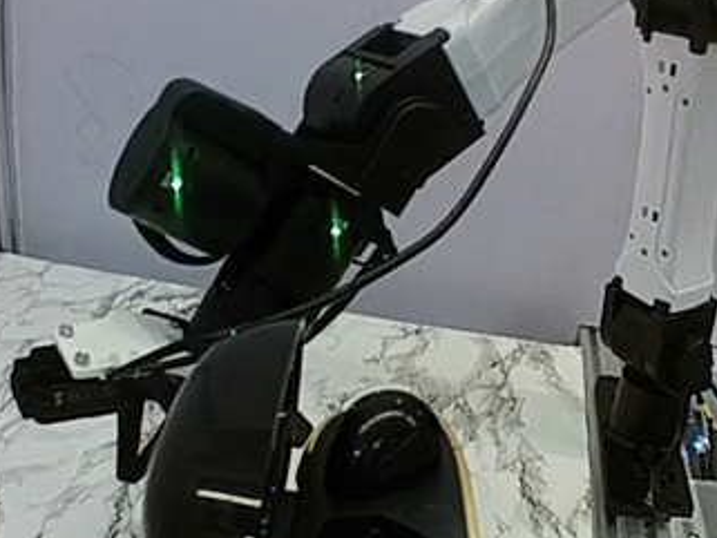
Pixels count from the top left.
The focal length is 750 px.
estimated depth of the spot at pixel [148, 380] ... 0.360 m
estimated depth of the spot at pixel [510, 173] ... 0.757 m
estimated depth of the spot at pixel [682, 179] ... 0.471 m
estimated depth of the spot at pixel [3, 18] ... 0.824 m
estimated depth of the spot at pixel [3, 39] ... 0.833 m
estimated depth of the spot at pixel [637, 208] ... 0.510 m
